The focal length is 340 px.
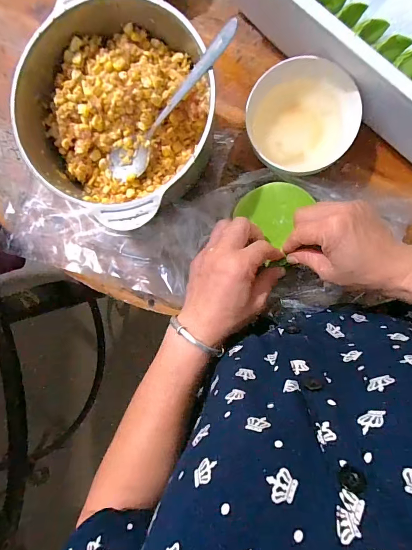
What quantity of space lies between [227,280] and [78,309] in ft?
2.752

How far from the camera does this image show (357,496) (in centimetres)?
16.1

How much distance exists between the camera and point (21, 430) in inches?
17.04

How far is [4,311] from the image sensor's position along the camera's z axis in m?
0.429

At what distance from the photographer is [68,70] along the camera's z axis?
13.08 inches

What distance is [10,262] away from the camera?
0.455 m

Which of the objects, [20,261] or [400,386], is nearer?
[400,386]

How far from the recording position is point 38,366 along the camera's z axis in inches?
37.43

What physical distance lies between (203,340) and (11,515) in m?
0.346

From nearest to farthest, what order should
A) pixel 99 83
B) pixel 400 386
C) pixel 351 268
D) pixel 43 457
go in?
1. pixel 400 386
2. pixel 351 268
3. pixel 99 83
4. pixel 43 457

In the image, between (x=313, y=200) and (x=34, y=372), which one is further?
(x=34, y=372)

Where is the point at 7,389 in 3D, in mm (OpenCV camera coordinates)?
(-247, 142, 419)

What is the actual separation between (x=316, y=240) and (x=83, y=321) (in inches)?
35.04

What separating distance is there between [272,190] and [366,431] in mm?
252

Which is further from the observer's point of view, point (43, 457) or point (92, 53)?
point (43, 457)

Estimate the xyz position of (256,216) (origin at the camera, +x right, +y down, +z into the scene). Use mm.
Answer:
(55, -64, 368)

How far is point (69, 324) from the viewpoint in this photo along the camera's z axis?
1.005 metres

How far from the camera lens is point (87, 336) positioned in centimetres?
104.2

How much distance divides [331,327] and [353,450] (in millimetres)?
125

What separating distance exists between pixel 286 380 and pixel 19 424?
1.220 feet

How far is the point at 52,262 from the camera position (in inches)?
16.58

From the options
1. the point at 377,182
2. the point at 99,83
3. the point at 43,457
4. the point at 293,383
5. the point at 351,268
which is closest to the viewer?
the point at 293,383

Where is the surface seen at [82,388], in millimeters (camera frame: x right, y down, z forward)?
(-377, 345, 1027)
